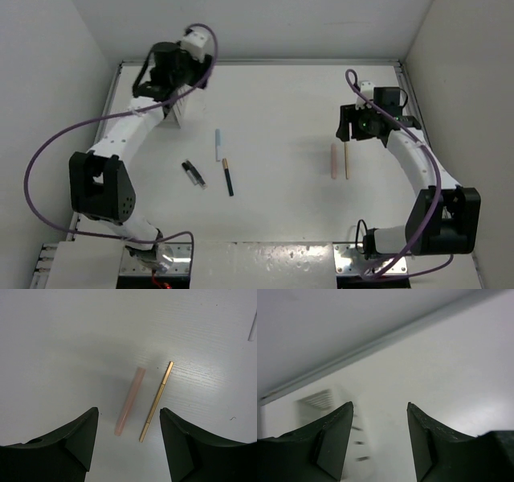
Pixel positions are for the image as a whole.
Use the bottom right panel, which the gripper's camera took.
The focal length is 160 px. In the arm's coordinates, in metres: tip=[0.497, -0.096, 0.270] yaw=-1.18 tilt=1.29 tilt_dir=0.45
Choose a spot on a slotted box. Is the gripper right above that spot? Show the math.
Slotted box: at (351, 451)
Going straight down, the gripper lands at: (404, 435)
Error right in the picture ≈ -0.081 m
Error up in the picture ≈ -0.038 m
Picture right, in the arm's axes = (cos(yaw), sin(yaw)) = (cos(-1.18), sin(-1.18)) = (0.381, -0.925)
Picture up, in the arm's axes = (-sin(yaw), cos(yaw)) = (0.925, 0.381)
Move = error right · picture right + error up · picture up = -0.081 · (0.381, -0.925) + (-0.038) · (0.925, 0.381) = (-0.066, 0.060) m
Goal = tip + move = (0.497, -0.096) + (-0.066, 0.060) = (0.431, -0.036) m
Length of the move = √((-0.066)² + 0.060²) = 0.089 m
Lined up (within 0.02 m)? 0.089 ≥ 0.02, so no
